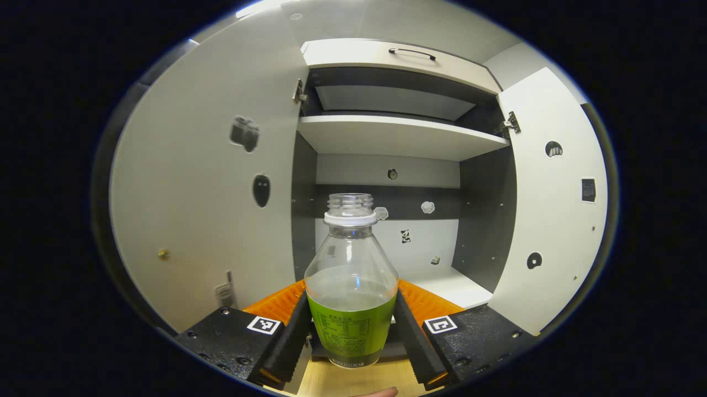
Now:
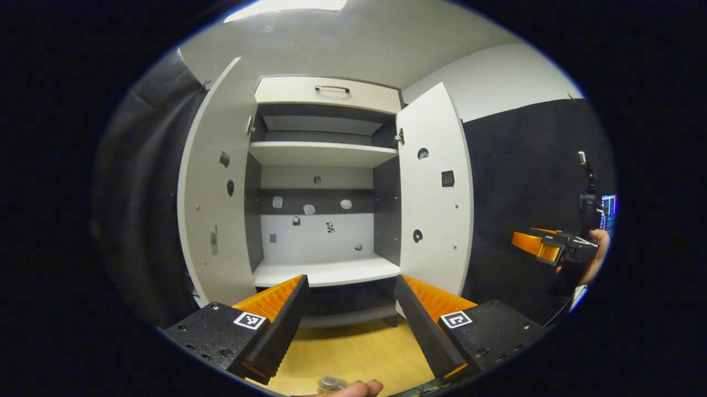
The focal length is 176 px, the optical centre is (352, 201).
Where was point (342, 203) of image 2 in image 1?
[423, 205]
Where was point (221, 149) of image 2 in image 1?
[239, 115]
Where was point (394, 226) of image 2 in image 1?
[492, 241]
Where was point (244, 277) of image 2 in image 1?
hidden
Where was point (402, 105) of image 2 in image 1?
[498, 85]
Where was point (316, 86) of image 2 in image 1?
[391, 48]
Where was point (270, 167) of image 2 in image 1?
[329, 156]
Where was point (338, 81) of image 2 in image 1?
[417, 48]
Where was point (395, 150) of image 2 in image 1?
[505, 139]
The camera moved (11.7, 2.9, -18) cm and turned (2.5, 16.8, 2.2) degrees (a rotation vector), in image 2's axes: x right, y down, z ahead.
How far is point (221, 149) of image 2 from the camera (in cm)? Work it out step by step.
Match in image 1: (239, 115)
Lens distortion: too large to triangulate
Estimated depth ≈ 26.6 cm
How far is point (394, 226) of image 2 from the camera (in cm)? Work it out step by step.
Match in image 1: (492, 241)
Lens distortion: too large to triangulate
Estimated depth ≈ 64.7 cm
